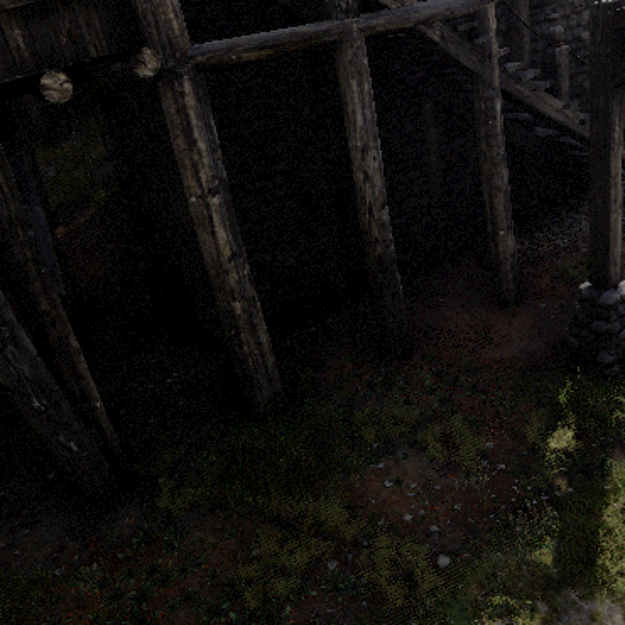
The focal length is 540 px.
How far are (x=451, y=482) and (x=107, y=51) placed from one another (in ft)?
20.9

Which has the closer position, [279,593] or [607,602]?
[607,602]

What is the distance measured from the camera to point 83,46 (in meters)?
5.99

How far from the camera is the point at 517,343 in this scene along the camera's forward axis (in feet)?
28.6

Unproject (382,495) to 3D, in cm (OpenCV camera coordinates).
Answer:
(85, 217, 648)

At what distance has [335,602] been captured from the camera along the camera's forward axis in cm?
539

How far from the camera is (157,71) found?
617 cm

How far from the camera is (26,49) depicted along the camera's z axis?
578 cm

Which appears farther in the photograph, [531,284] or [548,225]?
[548,225]

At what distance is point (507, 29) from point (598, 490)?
8877 mm

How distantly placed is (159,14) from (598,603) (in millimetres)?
7321

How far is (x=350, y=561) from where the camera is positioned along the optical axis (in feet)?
18.8

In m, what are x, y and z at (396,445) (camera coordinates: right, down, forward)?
(1.13, 1.75, 7.20)

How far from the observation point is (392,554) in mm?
5600

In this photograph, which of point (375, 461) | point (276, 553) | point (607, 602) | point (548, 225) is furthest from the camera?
point (548, 225)

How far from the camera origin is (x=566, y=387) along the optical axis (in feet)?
23.2

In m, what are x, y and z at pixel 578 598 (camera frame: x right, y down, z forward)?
(2.39, 2.55, 4.81)

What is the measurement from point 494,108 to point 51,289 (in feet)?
22.4

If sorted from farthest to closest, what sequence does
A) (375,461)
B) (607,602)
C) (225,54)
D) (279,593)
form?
1. (375,461)
2. (225,54)
3. (279,593)
4. (607,602)

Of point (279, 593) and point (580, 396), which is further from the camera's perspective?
point (580, 396)

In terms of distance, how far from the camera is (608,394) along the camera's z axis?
22.0 ft

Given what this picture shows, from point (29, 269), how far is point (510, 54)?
966cm

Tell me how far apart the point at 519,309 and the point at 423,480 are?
4.34 m
